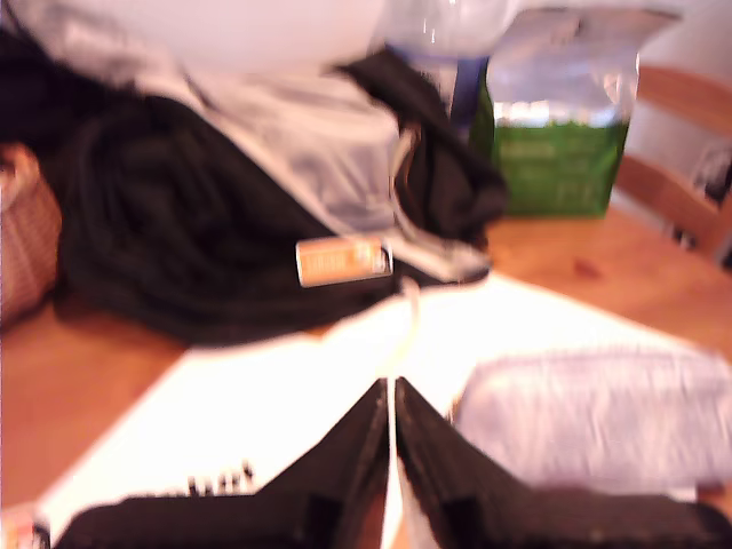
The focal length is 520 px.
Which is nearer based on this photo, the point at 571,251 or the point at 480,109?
the point at 571,251

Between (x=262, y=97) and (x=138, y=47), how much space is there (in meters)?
0.12

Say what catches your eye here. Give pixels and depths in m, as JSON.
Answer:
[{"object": "white paper", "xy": [262, 389], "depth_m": 0.358}]

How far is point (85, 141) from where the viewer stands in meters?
0.40

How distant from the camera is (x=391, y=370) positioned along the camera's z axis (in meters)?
0.38

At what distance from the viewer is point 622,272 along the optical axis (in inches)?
19.38

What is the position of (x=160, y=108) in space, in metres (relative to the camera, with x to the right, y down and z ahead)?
(-0.177, -0.144, 0.432)

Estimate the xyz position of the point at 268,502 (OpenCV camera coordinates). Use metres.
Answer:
(-0.012, 0.025, 0.057)

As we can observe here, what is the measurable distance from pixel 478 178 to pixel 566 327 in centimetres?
19.4

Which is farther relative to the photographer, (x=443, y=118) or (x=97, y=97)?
(x=443, y=118)

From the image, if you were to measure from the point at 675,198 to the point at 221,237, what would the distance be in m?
0.52

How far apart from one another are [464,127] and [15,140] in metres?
0.46

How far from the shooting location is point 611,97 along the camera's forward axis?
58.8 centimetres

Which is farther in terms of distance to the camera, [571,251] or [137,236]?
[571,251]

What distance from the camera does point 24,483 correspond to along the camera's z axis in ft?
0.97

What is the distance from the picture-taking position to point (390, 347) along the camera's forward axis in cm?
39.6

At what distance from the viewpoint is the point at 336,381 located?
368 mm

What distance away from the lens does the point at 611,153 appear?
0.61 m
